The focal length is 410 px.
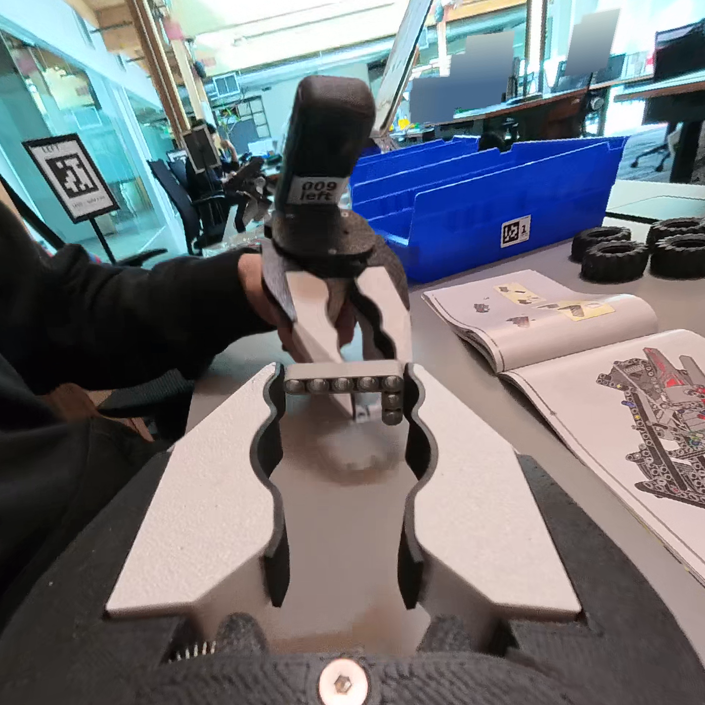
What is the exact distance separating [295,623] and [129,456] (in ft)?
0.67

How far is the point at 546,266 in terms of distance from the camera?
1.608 ft

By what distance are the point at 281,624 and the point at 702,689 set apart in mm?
161

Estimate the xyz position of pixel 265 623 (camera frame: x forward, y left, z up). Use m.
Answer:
(0.169, 0.040, -0.123)

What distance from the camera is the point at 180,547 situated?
0.217ft

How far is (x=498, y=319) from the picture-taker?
14.64 inches

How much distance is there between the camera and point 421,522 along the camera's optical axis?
73mm

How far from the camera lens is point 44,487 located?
229 mm

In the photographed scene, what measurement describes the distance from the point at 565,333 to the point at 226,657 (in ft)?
1.07

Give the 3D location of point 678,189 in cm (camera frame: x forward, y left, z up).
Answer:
(66.0, -48.7, 23.7)

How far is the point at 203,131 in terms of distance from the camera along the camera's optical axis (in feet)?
11.60

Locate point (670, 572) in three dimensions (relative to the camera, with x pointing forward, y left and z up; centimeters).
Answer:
(16.1, -13.1, -9.2)

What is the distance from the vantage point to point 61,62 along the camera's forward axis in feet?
16.72

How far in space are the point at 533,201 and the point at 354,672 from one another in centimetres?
55.7

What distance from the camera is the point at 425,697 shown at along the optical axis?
44mm

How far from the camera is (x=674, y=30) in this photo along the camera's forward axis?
363.3 centimetres

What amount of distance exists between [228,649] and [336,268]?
0.25m
